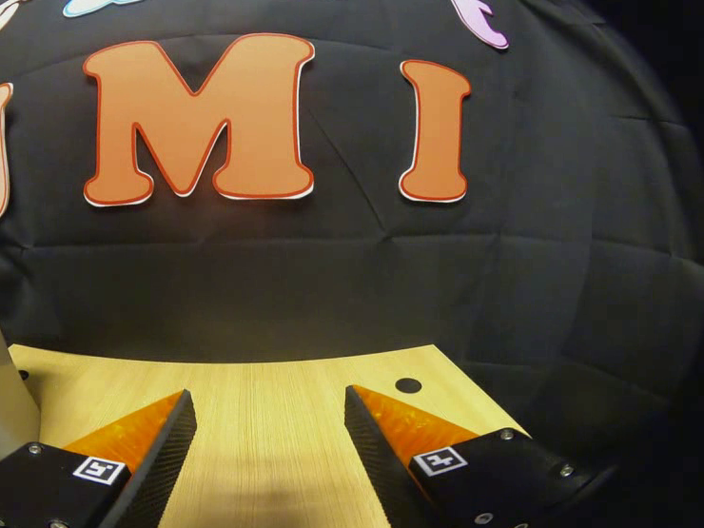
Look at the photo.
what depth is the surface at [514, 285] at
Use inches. 29.1in
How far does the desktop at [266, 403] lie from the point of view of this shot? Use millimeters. 507mm
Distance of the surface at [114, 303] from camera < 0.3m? no
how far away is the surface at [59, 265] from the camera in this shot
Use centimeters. 36.8cm
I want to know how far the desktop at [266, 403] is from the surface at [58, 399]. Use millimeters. 439mm
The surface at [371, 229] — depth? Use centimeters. 55.0cm
